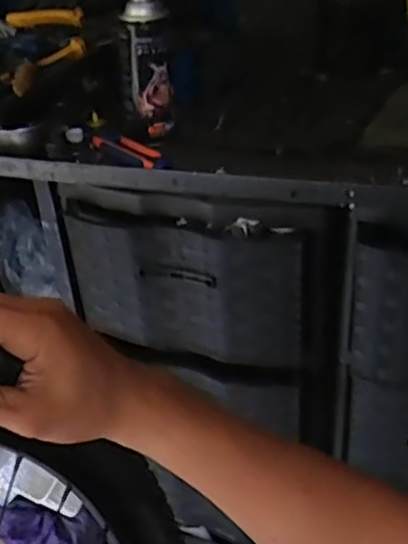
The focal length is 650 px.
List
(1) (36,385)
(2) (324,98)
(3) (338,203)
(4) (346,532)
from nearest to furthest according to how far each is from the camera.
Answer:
(1) (36,385), (4) (346,532), (3) (338,203), (2) (324,98)

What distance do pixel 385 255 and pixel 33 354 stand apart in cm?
40.0

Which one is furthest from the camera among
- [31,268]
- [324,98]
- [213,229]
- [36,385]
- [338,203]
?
[31,268]

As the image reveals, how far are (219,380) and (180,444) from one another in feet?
1.362

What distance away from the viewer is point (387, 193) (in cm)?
64.5

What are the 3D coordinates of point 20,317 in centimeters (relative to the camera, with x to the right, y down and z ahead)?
(-10.4, 2.6, 36.7)

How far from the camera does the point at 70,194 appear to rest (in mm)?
797

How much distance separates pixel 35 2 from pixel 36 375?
76.8cm

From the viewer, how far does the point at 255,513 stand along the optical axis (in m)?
0.425

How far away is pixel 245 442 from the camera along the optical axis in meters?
0.424

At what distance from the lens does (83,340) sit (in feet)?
1.292

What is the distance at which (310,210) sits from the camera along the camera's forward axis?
2.275ft

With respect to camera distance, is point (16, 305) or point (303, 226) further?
point (303, 226)

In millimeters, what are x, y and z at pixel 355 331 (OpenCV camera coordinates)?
(166, 65, 738)

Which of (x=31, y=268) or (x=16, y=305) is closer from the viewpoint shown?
(x=16, y=305)

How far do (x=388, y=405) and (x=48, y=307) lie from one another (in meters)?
0.555

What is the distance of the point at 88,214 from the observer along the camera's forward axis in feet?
2.556

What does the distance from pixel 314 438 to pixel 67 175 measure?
48.0 centimetres

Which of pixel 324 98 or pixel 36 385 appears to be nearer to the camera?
pixel 36 385

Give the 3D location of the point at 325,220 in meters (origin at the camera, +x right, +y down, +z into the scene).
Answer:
(0.129, -0.056, 0.703)

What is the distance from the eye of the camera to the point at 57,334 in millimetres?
378

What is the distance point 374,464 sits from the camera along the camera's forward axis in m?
0.887

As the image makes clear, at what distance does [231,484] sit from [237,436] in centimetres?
2.9
